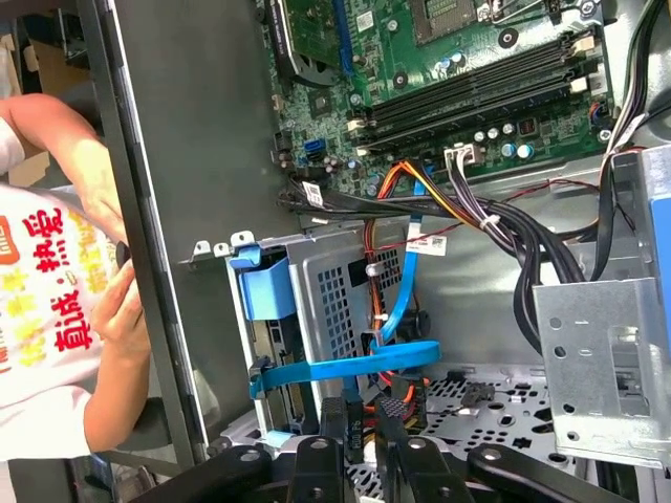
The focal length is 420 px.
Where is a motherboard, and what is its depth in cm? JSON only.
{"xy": [381, 83], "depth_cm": 31.1}
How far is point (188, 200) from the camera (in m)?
0.270
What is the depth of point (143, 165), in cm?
24.2
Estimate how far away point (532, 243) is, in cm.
20.7
